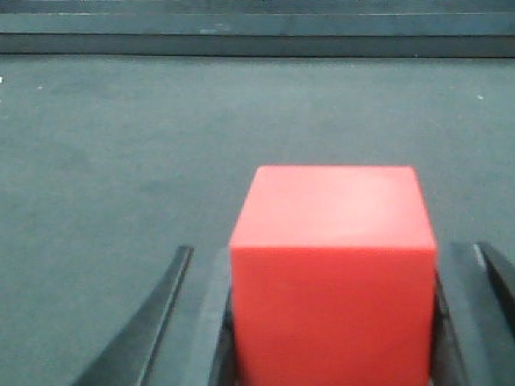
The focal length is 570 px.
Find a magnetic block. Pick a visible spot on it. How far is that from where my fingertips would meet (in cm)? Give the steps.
Where the fingertips would meet: pixel (326, 269), depth ≈ 12.0 cm
Magnetic block: pixel (333, 301), depth ≈ 9.5 cm
Ahead = object depth - fingertip depth = 9.5 - 12.0 = -2.5 cm
Right of the fingertips ≈ 0.1 cm
Down from the fingertips ≈ -0.1 cm
Straight-line distance = √(ahead² + right² + down²) = √((-2.5)² + 0.1² + (-0.1)²) = 2.5 cm
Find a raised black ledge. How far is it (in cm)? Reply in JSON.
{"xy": [304, 28], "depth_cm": 99.0}
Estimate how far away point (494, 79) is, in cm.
87.8
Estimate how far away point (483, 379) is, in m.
0.087
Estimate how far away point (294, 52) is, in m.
1.009
